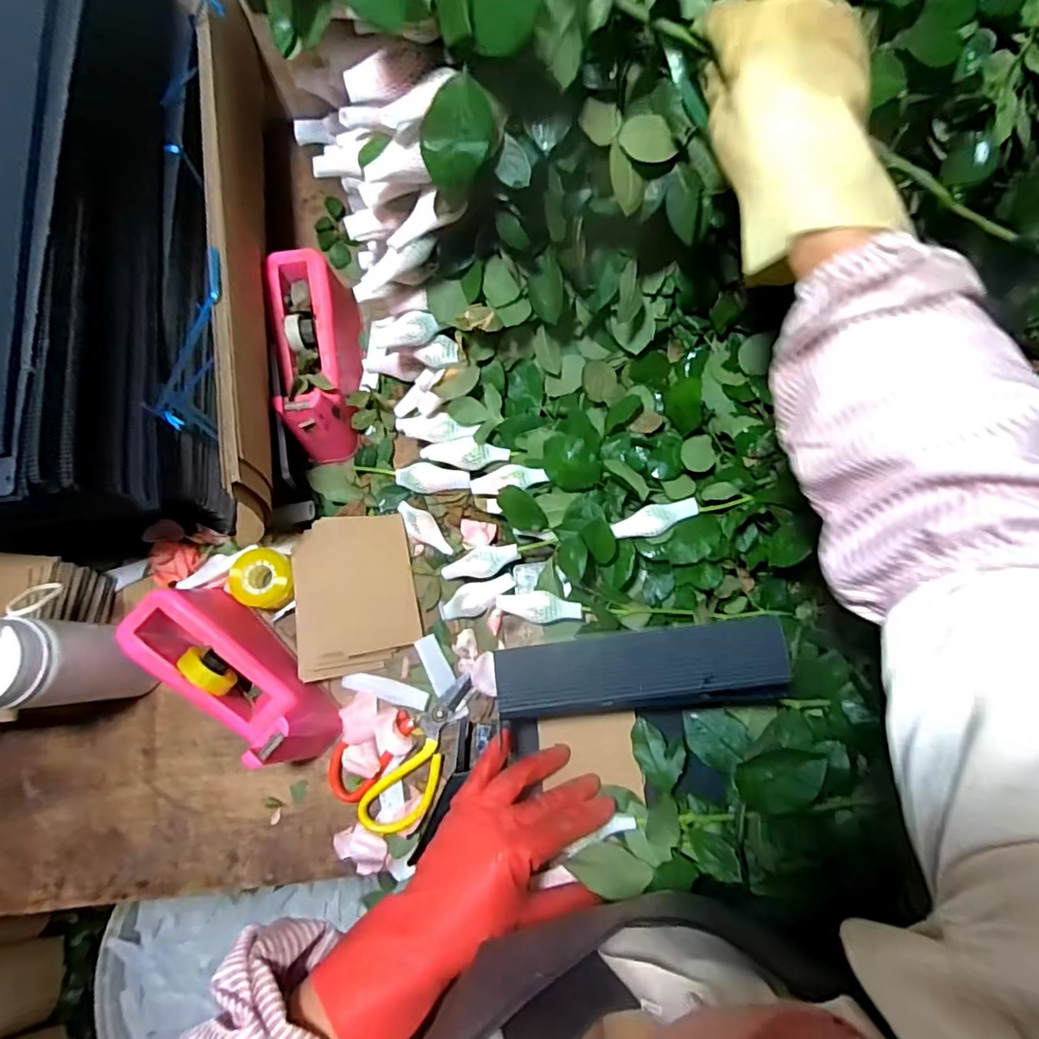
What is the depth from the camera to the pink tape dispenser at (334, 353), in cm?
61.6
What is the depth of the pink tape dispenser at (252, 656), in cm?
54.3
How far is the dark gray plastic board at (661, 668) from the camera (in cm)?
41.1
